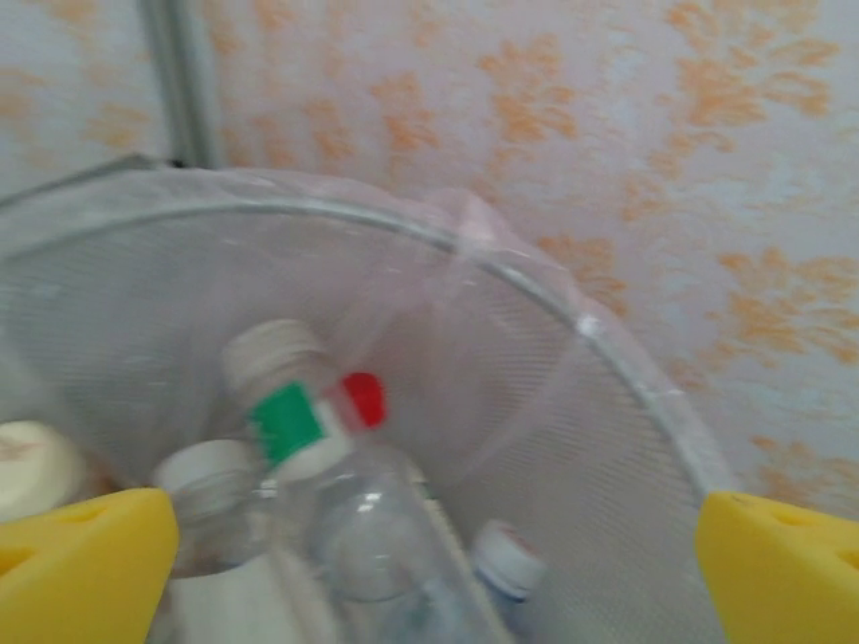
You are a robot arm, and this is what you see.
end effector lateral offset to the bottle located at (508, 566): Right by 31 mm
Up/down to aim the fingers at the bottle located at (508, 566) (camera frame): Down
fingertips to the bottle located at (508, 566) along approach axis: 88 mm
